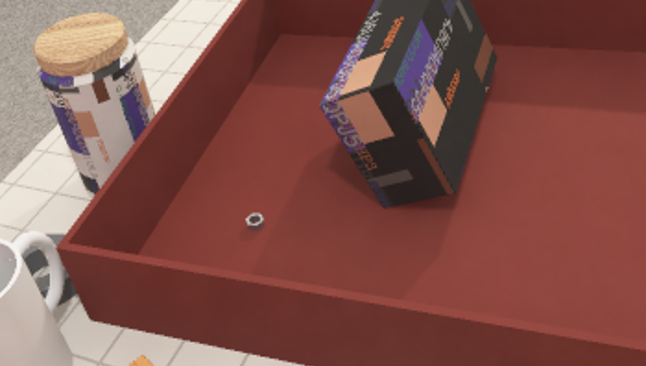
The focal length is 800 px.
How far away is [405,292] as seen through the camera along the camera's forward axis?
0.555 m

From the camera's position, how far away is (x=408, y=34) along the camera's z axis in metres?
0.590

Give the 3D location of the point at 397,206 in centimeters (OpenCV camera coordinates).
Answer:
(5.7, 1.8, 62.3)

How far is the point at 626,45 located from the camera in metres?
0.740

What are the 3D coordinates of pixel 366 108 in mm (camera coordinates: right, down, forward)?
(29, -51, 564)

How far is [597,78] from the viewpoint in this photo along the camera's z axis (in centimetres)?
71.8

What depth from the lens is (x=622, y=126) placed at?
0.664 m

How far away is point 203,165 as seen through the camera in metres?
0.690

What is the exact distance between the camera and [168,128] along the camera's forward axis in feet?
2.099

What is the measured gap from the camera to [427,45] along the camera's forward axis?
23.61 inches

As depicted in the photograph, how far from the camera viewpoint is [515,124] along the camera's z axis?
26.87 inches
